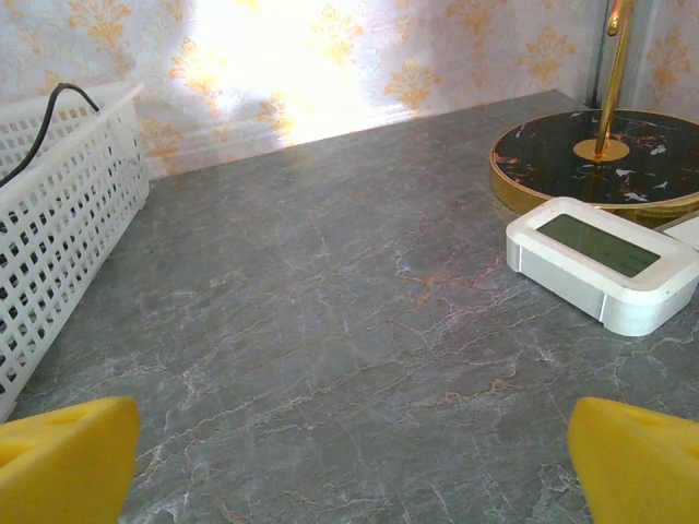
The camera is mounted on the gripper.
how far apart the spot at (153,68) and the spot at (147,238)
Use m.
0.185
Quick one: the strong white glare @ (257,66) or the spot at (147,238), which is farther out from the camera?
strong white glare @ (257,66)
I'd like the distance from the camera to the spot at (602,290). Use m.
0.205
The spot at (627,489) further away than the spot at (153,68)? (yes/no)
no
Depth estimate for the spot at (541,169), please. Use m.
0.302
